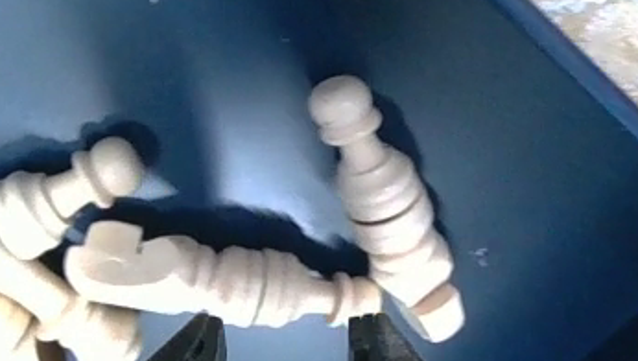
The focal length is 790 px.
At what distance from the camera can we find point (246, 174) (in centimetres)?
16.2

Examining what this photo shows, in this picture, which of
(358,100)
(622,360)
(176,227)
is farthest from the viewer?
(622,360)

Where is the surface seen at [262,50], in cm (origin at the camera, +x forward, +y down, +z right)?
(14.9, -2.4, -1.0)

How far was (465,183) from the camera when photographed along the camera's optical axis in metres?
0.170

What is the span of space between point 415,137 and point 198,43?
48mm

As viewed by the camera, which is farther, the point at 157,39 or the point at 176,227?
the point at 176,227

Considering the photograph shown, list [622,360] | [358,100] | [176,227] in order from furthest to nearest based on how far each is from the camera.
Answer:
[622,360] → [176,227] → [358,100]

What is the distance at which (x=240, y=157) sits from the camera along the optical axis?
6.32 inches

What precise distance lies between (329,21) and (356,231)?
4.1 centimetres

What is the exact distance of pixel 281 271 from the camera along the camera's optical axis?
16.4cm

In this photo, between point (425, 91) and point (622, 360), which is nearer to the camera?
point (425, 91)

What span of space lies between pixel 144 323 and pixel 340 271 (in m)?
0.045

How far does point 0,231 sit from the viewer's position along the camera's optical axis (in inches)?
5.74

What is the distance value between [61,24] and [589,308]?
13.5 centimetres

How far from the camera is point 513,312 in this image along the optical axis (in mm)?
190

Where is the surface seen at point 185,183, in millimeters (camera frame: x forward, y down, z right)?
(162, 1, -27)

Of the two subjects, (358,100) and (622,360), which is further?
(622,360)

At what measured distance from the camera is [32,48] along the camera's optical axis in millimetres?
144

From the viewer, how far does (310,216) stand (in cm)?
16.9

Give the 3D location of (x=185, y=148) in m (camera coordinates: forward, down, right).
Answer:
(0.158, -0.006, -0.026)

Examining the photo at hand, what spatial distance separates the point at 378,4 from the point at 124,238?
6.7 centimetres

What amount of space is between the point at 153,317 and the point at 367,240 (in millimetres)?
54

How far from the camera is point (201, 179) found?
6.37 inches
